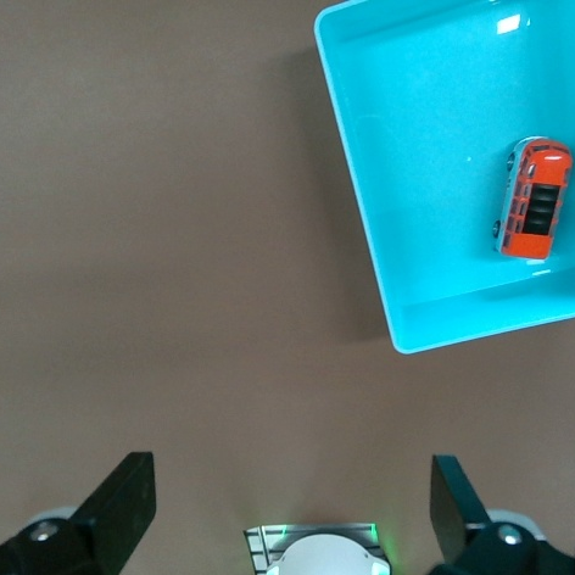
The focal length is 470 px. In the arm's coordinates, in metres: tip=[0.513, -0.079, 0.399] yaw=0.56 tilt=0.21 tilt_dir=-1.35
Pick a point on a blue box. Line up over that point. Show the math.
Blue box: pixel (440, 84)
Where the gripper would land: (339, 237)
Gap right in the image ≈ 0.107 m
Gap up in the image ≈ 0.161 m
Image right, in the arm's axes = (cos(yaw), sin(yaw)) = (cos(0.56), sin(0.56)) = (0.847, 0.531)
Image up, in the arm's axes = (-sin(yaw), cos(yaw)) = (-0.531, 0.847)
Move = gap right × image right + gap up × image up = 0.107 × (0.847, 0.531) + 0.161 × (-0.531, 0.847) = (0.005, 0.193) m
Target = tip + move = (0.513, -0.079) + (0.005, 0.193) = (0.518, 0.114) m
Length of the move = √(0.005² + 0.193²) = 0.193 m
Lined up already (within 0.02 m)? 0.193 ≥ 0.02, so no
